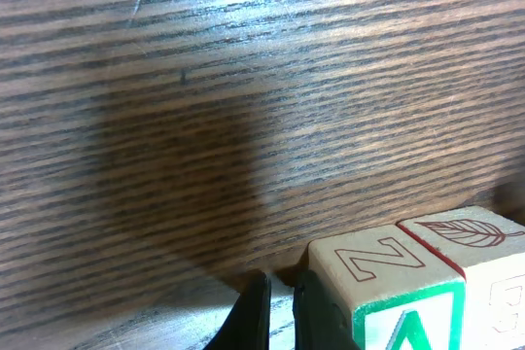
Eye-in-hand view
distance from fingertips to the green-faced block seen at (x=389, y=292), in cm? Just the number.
3.6

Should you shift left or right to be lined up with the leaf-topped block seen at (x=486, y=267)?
right

